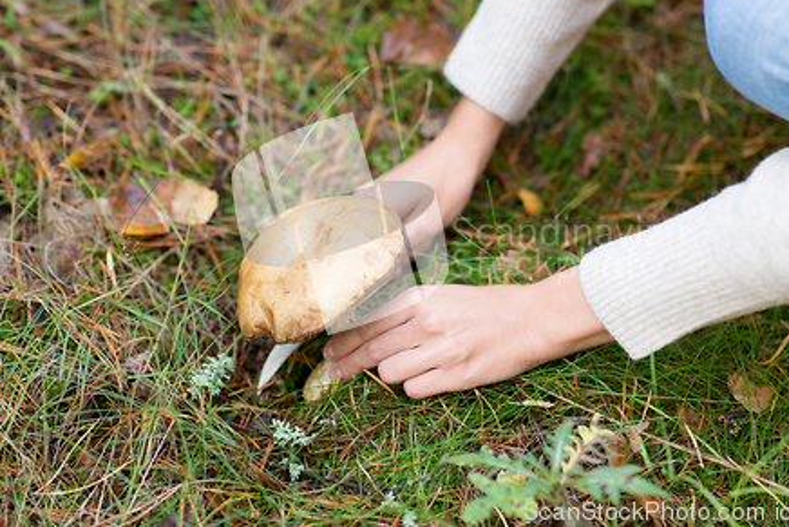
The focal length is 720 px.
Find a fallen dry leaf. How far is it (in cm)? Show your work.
Location: (161, 207)
Edge pixels: (111, 212), (218, 200)
Apparent size = √((218 − 111)² + (212 − 200)²) = 108 px
Actual size ≈ 8.7 cm
Depth = focal length × actual size / apparent size = 720 × 8.7 / 108 = 58.0 cm
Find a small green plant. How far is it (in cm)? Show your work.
Location: (552, 475)
Edge pixels: (475, 484), (639, 468)
Apparent size = √((639 − 475)² + (484 − 468)²) = 165 px
Actual size ≈ 9.0 cm
Depth = focal length × actual size / apparent size = 720 × 9.0 / 165 = 39.3 cm
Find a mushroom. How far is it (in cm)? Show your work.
Location: (317, 267)
Edge pixels: (239, 325), (395, 212)
Apparent size = √((395 − 239)² + (325 − 212)²) = 193 px
Actual size ≈ 11.8 cm
Depth = focal length × actual size / apparent size = 720 × 11.8 / 193 = 44.0 cm
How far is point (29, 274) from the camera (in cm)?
52.4
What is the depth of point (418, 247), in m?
0.552
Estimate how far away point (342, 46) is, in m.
0.692
